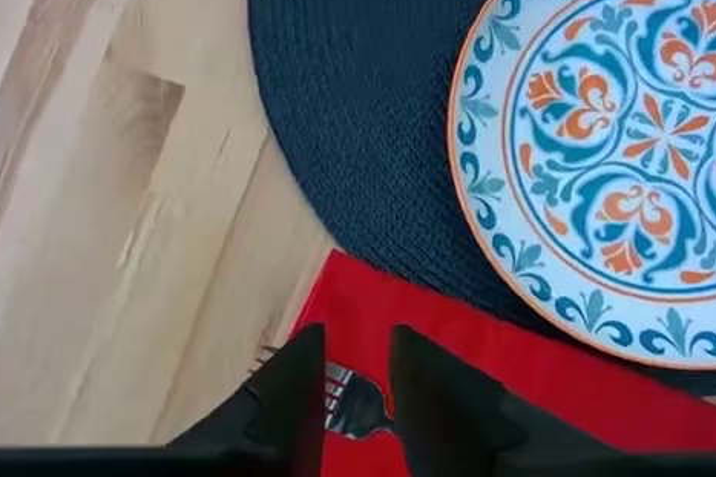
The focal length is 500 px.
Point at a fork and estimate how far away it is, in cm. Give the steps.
Pixel: (347, 402)
Edge pixels: (359, 375), (359, 439)
Apparent size = 439 - 375 = 64 px
True size ≈ 2.9 cm
Distance from the camera = focal length · true size / apparent size = 500 · 2.9 / 64 = 22.7 cm
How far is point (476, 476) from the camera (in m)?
0.06
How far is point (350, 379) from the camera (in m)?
0.23
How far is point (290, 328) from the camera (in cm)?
23.6
